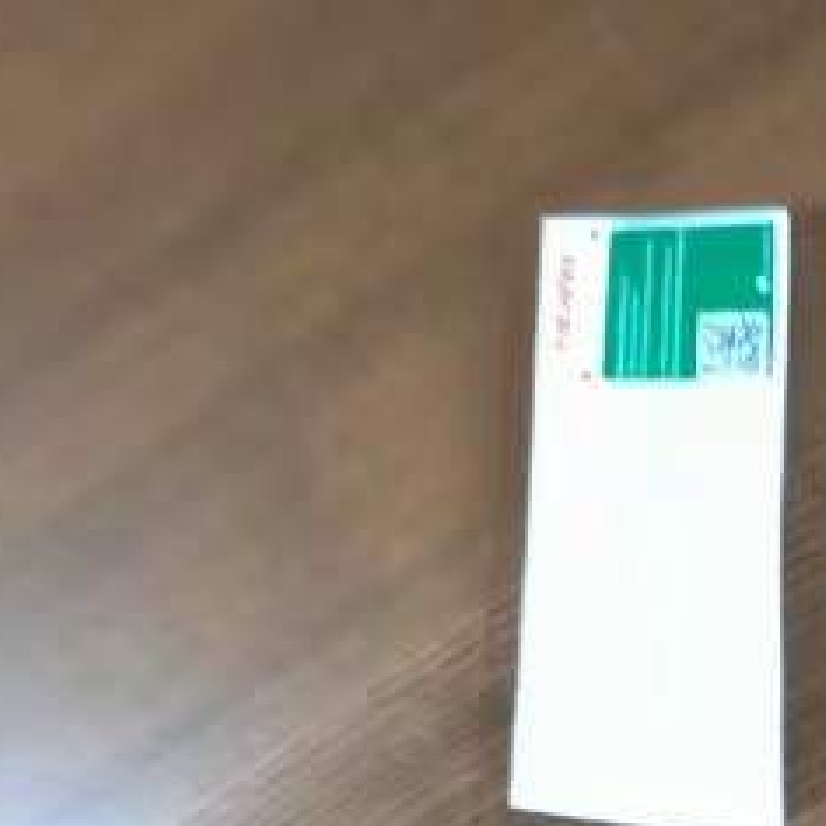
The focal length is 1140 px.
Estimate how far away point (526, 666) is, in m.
0.224
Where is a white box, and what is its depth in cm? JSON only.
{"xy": [645, 733], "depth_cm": 21.4}
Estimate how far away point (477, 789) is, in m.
0.246
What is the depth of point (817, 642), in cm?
23.4
